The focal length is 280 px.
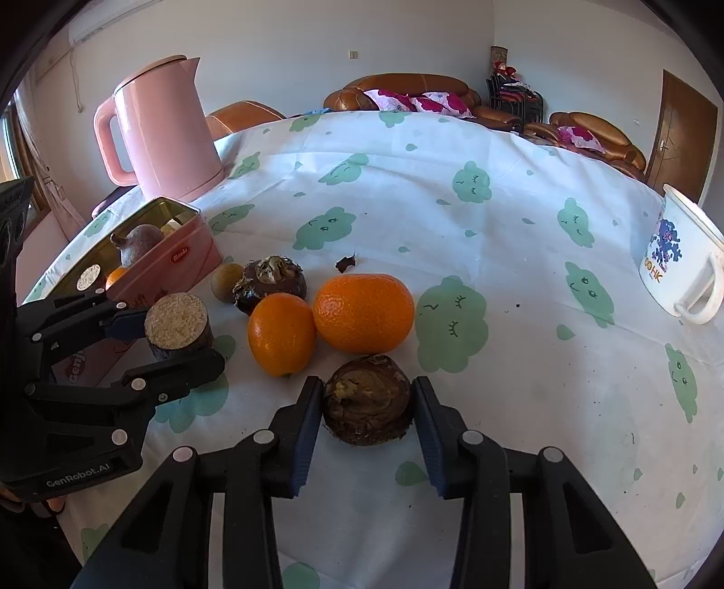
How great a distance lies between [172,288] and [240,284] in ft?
0.26

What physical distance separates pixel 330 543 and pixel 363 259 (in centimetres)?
17.0

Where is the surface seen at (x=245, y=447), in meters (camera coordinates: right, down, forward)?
(-0.035, 0.040, 0.070)

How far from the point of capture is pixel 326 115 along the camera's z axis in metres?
0.33

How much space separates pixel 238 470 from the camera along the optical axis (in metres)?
0.06

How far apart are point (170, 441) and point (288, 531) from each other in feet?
0.27

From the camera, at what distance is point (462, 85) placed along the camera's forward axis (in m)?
2.38

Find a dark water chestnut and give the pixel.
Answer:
[369, 401]

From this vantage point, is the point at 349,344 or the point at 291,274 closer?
the point at 349,344

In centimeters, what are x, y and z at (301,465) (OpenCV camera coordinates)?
(-2.0, 4.7, 7.4)

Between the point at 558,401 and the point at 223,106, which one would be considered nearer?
the point at 558,401

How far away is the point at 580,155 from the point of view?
0.22 m

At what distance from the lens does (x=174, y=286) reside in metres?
0.18

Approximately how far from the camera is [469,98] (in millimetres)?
2429

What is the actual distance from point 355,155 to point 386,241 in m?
0.17

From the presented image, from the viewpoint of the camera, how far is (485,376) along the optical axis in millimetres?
128

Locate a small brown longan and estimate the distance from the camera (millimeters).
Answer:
(227, 282), 162 millimeters

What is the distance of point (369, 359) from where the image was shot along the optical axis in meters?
0.12

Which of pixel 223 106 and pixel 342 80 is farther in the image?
pixel 342 80
